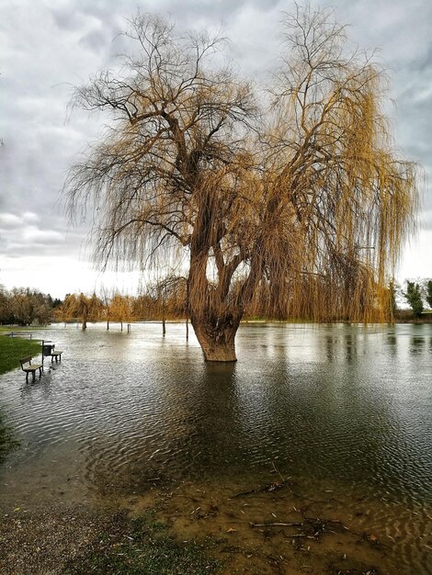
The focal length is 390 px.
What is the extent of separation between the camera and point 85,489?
166 inches

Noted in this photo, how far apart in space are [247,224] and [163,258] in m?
3.08

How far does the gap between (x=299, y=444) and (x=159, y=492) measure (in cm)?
249

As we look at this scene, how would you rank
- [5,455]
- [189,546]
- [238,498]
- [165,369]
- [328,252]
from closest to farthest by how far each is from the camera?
[189,546] → [238,498] → [5,455] → [328,252] → [165,369]

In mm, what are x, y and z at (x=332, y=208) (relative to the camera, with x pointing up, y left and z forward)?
(1823, -2666, 8984)

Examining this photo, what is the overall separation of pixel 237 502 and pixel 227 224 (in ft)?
26.3

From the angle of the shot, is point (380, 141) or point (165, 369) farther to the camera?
point (165, 369)

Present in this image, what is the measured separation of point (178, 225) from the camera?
40.5 ft

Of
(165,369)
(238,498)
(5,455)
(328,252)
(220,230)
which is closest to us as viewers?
(238,498)

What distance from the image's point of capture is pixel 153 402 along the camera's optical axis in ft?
27.9

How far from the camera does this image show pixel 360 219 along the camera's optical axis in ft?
28.7

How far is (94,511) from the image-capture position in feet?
12.2

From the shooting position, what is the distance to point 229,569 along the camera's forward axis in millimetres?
2891

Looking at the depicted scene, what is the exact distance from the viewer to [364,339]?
30562mm

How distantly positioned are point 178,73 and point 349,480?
11.5 m

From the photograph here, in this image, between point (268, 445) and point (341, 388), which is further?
point (341, 388)

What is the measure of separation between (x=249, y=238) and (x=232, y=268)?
1.34 meters

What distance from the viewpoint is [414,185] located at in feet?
29.1

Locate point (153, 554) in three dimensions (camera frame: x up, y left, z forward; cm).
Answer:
(-208, 48, 305)

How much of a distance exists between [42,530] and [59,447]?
2.33m

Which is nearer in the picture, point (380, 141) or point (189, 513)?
point (189, 513)

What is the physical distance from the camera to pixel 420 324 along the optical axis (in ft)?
208

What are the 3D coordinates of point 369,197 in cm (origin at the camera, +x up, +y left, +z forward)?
(200, -341, 873)
